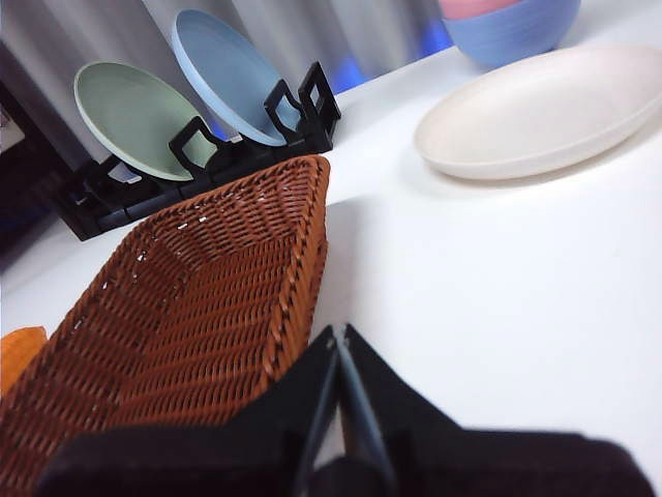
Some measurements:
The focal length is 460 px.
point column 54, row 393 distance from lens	29.3 cm
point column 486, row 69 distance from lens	58.6 cm
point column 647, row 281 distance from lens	24.2 cm
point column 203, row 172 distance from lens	62.8 cm
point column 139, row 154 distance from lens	60.0 cm
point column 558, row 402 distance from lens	21.1 cm
